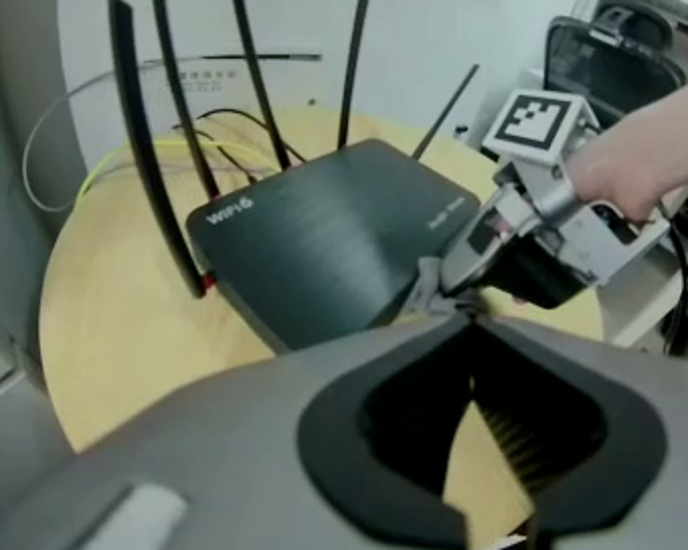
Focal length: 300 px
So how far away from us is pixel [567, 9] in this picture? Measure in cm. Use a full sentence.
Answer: From where the picture was taken, pixel [567, 9] is about 85.9 cm away.
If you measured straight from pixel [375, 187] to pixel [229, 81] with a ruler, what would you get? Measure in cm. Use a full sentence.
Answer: Taking depth into account, pixel [375, 187] and pixel [229, 81] are 32.1 cm apart.
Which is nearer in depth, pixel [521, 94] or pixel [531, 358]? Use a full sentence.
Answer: Comparing how far pixel [521, 94] and pixel [531, 358] are from the camera, the nearer is pixel [531, 358].
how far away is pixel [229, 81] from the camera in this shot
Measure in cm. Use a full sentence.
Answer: The picture puts pixel [229, 81] at a depth of 42.9 cm.
